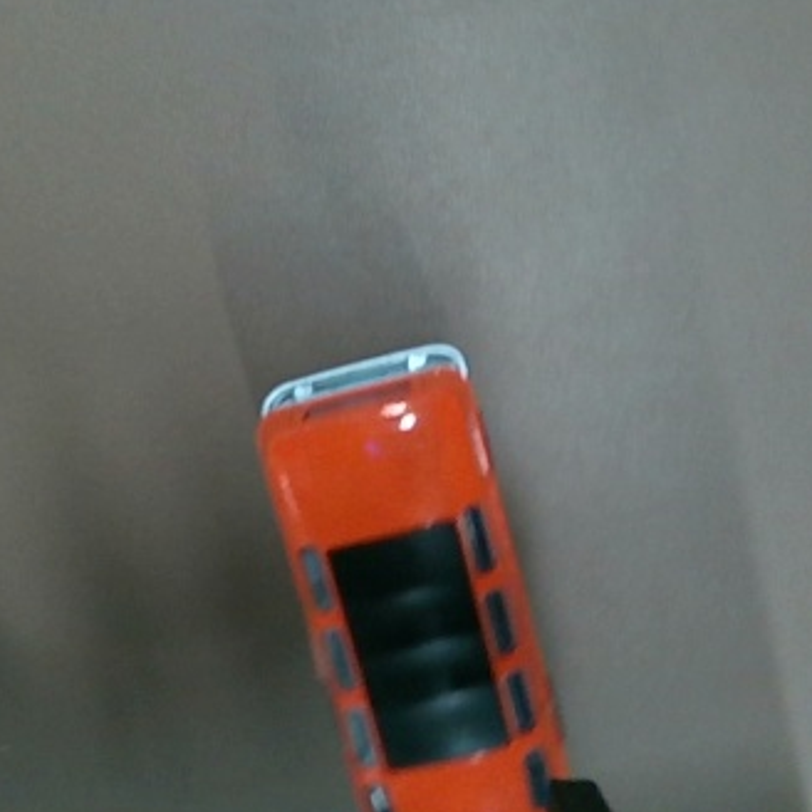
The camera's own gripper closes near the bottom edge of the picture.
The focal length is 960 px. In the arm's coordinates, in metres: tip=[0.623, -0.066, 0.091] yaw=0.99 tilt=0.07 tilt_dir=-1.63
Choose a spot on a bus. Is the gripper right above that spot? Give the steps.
Bus: pixel (407, 632)
Spot straight below the gripper: (316, 622)
Error right in the picture ≈ 0.023 m
Error up in the picture ≈ 0.015 m
Picture right, in the arm's axes = (cos(yaw), sin(yaw)) = (cos(0.99), sin(0.99)) = (0.549, 0.836)
Picture up, in the arm's axes = (-sin(yaw), cos(yaw)) = (-0.836, 0.549)
Move = error right · picture right + error up · picture up = 0.023 · (0.549, 0.836) + 0.015 · (-0.836, 0.549) = (0.000, 0.027) m
New position = tip + move = (0.623, -0.066) + (0.000, 0.027) = (0.623, -0.039) m
Length of the move = √(0.000² + 0.027²) = 0.027 m
Lined up (within 0.02 m)? 0.027 ≥ 0.02, so no
